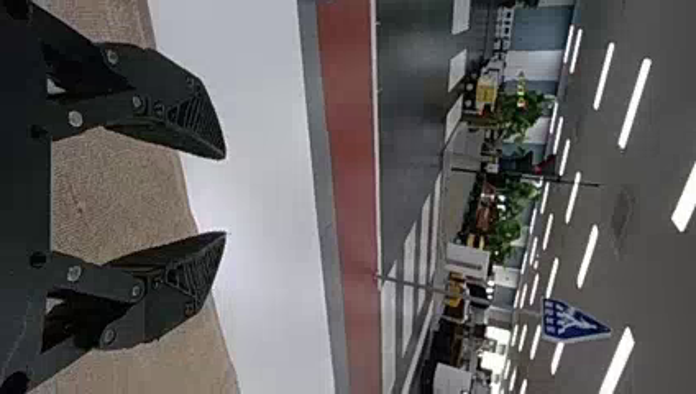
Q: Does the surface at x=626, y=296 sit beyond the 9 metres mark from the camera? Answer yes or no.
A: no
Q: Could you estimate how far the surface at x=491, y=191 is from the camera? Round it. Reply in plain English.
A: The estimated depth of the surface at x=491, y=191 from the camera is 13.5 metres.
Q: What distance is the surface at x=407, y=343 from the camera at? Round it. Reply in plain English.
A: In this image, the depth of the surface at x=407, y=343 is roughly 5.9 metres.
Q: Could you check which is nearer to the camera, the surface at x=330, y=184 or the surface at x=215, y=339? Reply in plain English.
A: Between the surface at x=330, y=184 and the surface at x=215, y=339, the one closer to the camera is the surface at x=215, y=339.
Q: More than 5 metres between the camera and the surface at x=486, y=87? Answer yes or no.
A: yes
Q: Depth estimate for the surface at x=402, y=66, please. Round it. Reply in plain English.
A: Looking through the camera, the surface at x=402, y=66 is about 3.6 metres away.
